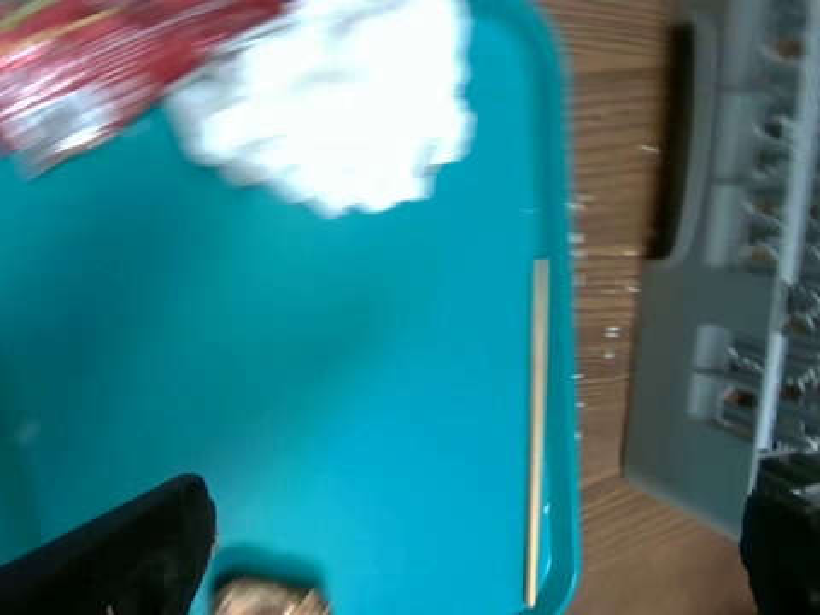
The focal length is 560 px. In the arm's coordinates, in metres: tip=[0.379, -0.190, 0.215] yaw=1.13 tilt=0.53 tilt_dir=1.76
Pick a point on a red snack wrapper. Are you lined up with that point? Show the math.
Red snack wrapper: at (65, 65)
Going straight down, the gripper lands at: (298, 314)
Error right in the image ≈ -0.089 m
Error up in the image ≈ 0.108 m
Image right, in the arm's axes = (cos(yaw), sin(yaw)) = (cos(1.13), sin(1.13)) = (0.427, 0.904)
Image up, in the arm's axes = (-sin(yaw), cos(yaw)) = (-0.904, 0.427)
Move = error right × image right + error up × image up = -0.089 × (0.427, 0.904) + 0.108 × (-0.904, 0.427) = (-0.136, -0.034) m
New position = tip + move = (0.379, -0.190) + (-0.136, -0.034) = (0.243, -0.224) m
Distance to move = √((-0.136)² + (-0.034)²) = 0.140 m
Lined up (within 0.02 m)? 0.140 ≥ 0.02, so no
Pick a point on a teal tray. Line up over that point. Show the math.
Teal tray: at (192, 330)
Going straight down, the gripper lands at: (298, 314)
Error right in the image ≈ -0.050 m
Error up in the image ≈ -0.006 m
Image right, in the arm's axes = (cos(yaw), sin(yaw)) = (cos(1.13), sin(1.13)) = (0.427, 0.904)
Image up, in the arm's axes = (-sin(yaw), cos(yaw)) = (-0.904, 0.427)
Move = error right × image right + error up × image up = -0.050 × (0.427, 0.904) + (-0.006) × (-0.904, 0.427) = (-0.016, -0.048) m
New position = tip + move = (0.379, -0.190) + (-0.016, -0.048) = (0.363, -0.238) m
Distance to move = √((-0.016)² + (-0.048)²) = 0.051 m
Lined up before the move (within 0.02 m)? 0.051 ≥ 0.02, so no
